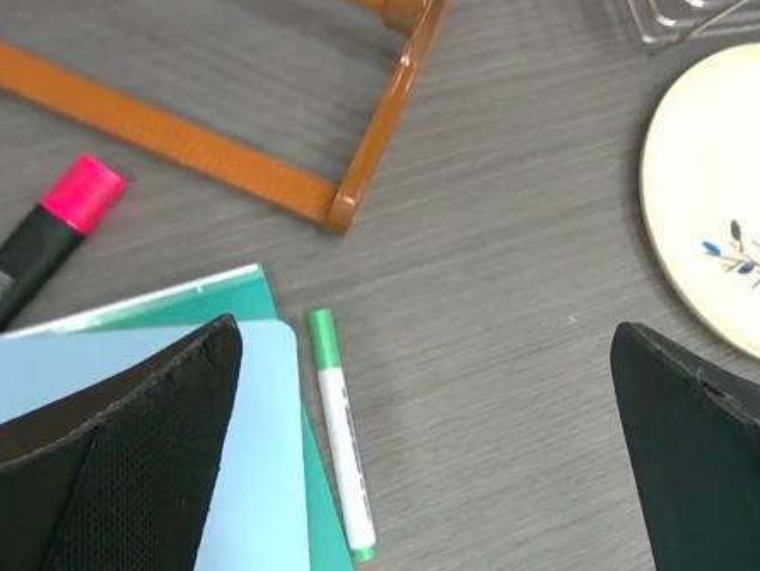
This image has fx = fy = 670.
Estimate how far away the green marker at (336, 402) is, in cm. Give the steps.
Actual size ~ 12.1 cm
Edge pixels: (319, 309), (365, 560)
Size in pixels = sqrt((365 - 319)**2 + (560 - 309)**2) = 255 px
Depth = focal length * actual size / size in pixels = 670 * 12.1 / 255 = 31.8 cm
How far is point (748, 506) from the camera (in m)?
0.087
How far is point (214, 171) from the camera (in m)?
0.328
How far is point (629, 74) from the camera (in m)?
0.417
